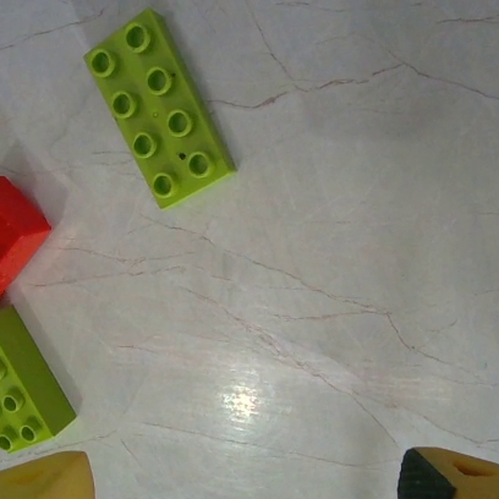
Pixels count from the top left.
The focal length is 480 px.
Is the lime brick @ (137, 67) narrow enough for the fingers, given they open to 2 inches? Answer in JSON.
Answer: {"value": true}
Picture the camera frozen in place: which way must the lime brick @ (137, 67) move to reach the horizontal centre of the image? Answer in JSON.
Answer: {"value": "right"}
